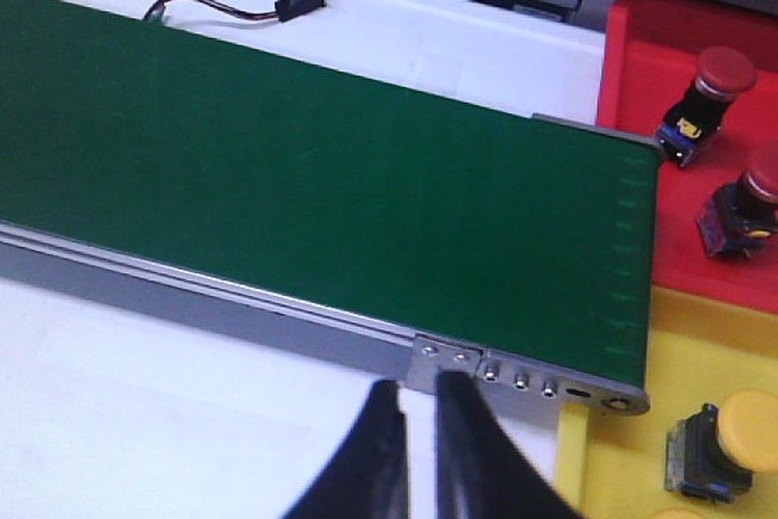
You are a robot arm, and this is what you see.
Quick check: is the yellow button at pixel <760, 431> left or right of the hand in the frame?
right
Which vertical direction in the frame moves the gripper toward the red button at pixel <722, 66>?
up
In the picture, do the jaws of the gripper sit to the left or to the right of the red button at pixel <722, 66>?
left
If the gripper moves 0.21 metres straight forward, do its fingertips overshoot the position level with the red button at pixel <722, 66>? (yes/no)
No
If the red button at pixel <722, 66> were slid to the yellow button at pixel <760, 431>, which way would it move in the image, down or up?
down
